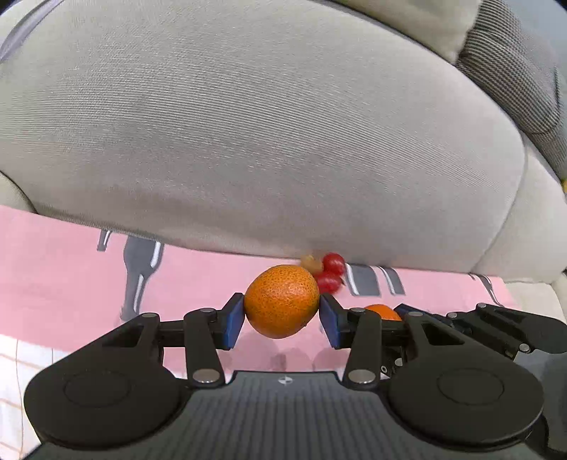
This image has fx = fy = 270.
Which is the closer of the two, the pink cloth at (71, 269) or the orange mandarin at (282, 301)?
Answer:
orange mandarin
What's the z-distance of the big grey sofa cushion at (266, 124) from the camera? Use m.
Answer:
0.223
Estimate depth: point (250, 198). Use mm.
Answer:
262
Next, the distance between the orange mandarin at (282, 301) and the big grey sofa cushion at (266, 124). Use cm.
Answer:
16.2
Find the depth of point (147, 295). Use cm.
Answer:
22.4
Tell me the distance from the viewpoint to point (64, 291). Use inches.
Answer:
7.3
